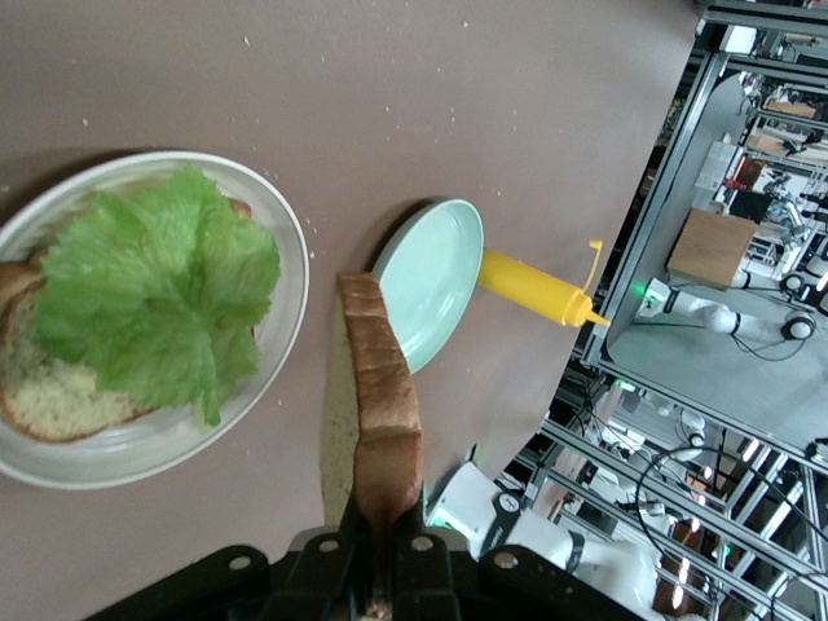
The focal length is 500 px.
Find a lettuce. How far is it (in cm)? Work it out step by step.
Location: (158, 295)
Edges: (97, 384), (228, 202)
Size in the image = sqrt((228 - 97)^2 + (384 - 202)^2) = 224 px
True size: about 11.5 cm
Distance = focal length * true size / size in the image = 500 * 11.5 / 224 = 25.7 cm
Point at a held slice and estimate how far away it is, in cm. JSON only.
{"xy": [383, 413], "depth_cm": 14.0}
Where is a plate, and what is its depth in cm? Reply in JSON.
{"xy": [162, 461], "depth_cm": 32.6}
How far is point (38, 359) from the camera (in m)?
0.234
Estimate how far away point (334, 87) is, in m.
0.343
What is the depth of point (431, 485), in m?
0.919
